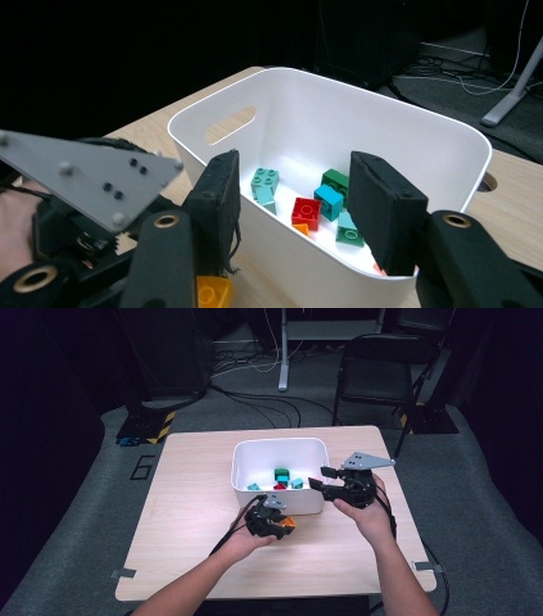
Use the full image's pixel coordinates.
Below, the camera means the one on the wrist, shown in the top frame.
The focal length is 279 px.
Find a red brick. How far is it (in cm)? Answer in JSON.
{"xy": [306, 213], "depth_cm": 33.0}
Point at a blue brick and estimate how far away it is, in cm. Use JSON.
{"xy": [328, 201], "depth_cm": 33.2}
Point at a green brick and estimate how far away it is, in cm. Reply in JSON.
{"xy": [336, 179], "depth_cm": 35.3}
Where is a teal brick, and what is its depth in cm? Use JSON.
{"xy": [264, 179], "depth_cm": 38.2}
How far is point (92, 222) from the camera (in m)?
0.18
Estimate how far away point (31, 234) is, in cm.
17.7
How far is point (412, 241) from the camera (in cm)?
7.2
